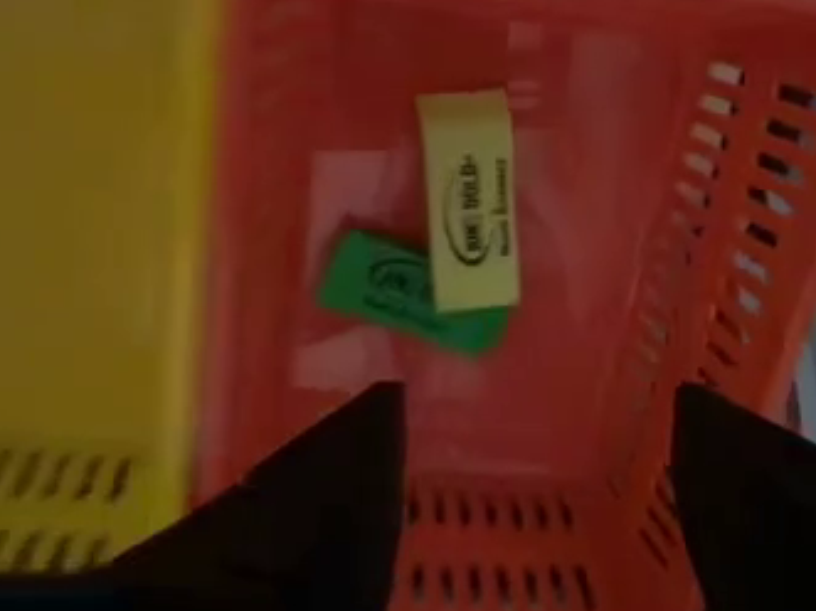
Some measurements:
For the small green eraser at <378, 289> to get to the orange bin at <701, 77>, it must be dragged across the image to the right.
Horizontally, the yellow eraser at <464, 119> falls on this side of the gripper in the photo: left
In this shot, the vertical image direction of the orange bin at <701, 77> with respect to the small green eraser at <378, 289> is up.
